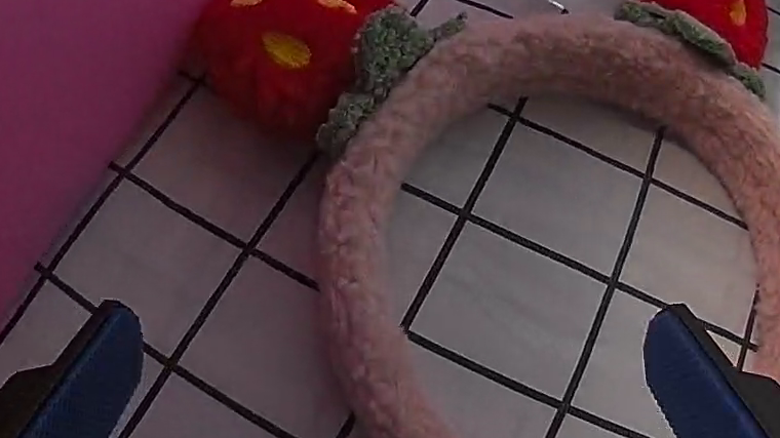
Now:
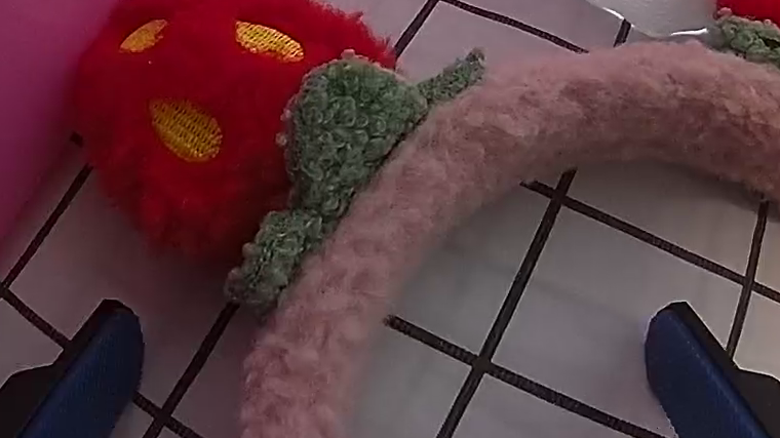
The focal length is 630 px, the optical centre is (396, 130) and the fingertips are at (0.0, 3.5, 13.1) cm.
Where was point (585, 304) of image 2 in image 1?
[533, 180]
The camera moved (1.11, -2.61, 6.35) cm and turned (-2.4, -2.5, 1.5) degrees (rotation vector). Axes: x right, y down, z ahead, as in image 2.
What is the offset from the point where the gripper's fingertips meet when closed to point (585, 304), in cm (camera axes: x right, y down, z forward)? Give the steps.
In image 1: (533, 180)
Lens distortion: small
Corrected for the turn = (533, 180) rotated by (2.4, 2.5, -1.5) degrees = (563, 150)
Shift in y = 150 - 304 = -154 px
Pixels from centre = 150 - 130 = 20 px
Depth = (focal length * move down - pixels from centre * move ahead) / shift = (630 * (-2.61) - 20 * 6.35) / (-154) = (-1644.3 - 127) / (-154) = -1771.3 / (-154) = 11.5 cm
Right of the camera ~ 3.7 cm
Down from the camera ~ 3.4 cm
From the fingertips = (right, down, depth) - fingertips = (3.7, 3.4, 11.5) - (0.0, 3.5, 13.1) = (3.7, -0.1, -1.6) cm
If I closed now, would that point be between the fingertips? maybe
